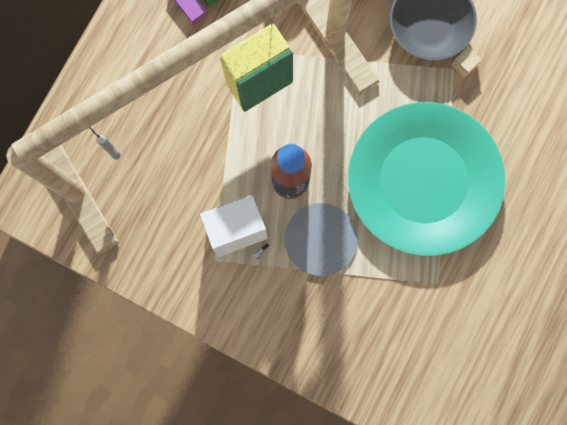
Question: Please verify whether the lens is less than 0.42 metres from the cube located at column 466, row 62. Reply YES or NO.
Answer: NO

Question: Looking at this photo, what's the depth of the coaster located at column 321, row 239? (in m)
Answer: 1.021 metres

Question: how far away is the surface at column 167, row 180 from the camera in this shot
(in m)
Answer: 1.038 metres

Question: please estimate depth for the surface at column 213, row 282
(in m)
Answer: 1.019 metres

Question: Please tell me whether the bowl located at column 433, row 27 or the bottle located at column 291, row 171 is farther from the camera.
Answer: the bowl

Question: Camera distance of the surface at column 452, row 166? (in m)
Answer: 1.034 metres

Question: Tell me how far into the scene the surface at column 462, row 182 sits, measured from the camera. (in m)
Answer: 1.030 metres

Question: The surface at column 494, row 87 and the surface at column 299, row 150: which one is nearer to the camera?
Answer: the surface at column 299, row 150

